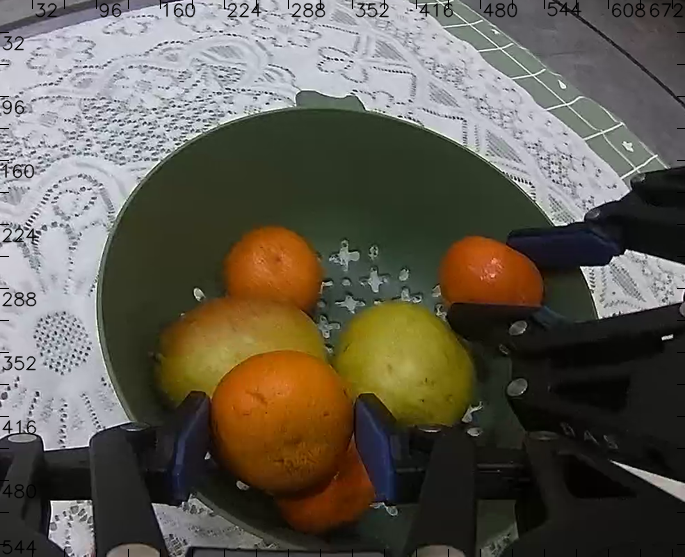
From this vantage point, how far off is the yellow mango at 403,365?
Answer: Approx. 19.6 cm
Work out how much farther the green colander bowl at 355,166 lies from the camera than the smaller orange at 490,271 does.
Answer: Approx. 5.0 cm
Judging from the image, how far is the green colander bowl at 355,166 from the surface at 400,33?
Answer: Approx. 29.3 cm
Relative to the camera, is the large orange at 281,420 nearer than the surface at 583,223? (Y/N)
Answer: Y
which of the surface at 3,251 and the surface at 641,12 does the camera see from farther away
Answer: The surface at 641,12
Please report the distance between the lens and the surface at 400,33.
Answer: Approx. 47.9 cm
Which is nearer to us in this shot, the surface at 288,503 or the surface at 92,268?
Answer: The surface at 288,503
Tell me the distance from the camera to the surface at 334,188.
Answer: Approx. 26.8 cm
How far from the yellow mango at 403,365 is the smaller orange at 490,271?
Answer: Approx. 5.4 cm
